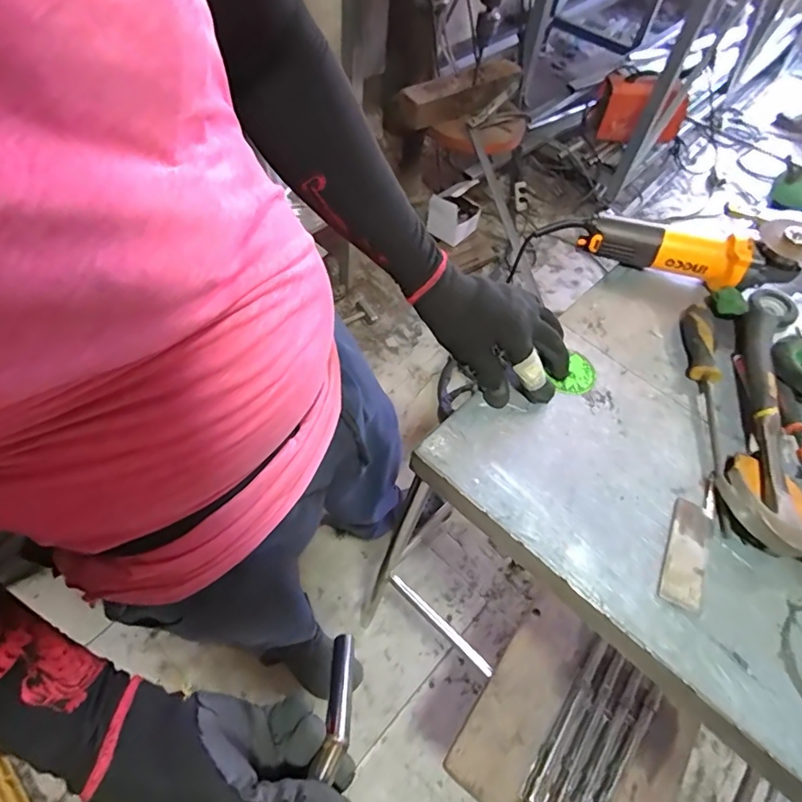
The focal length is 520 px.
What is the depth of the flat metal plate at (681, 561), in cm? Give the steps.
Opposite edges: (693, 502), (677, 606)
Physical span ≈ 9.8 cm
Span in pixels = sqrt((693 - 677)^2 + (606 - 502)^2) = 105 px
Distance = focal length * physical span / span in pixels = 520 * 9.8 / 105 = 48.5 cm
